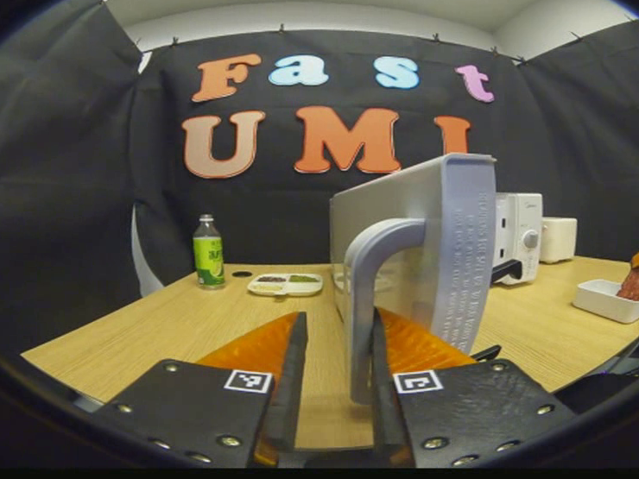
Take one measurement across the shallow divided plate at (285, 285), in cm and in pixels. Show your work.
True size: about 17.3 cm
Edge pixels: (248, 284), (323, 284)
Size in pixels = 323 - 248 = 75 px
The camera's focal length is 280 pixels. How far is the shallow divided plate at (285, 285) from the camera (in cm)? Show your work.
Distance = focal length * true size / size in pixels = 280 * 17.3 / 75 = 64.6 cm
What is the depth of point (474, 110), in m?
0.906
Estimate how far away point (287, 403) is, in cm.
6.0
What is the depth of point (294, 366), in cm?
8.4
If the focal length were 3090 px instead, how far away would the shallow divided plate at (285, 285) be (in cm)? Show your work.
Distance = focal length * true size / size in pixels = 3090 * 17.3 / 75 = 712.8 cm
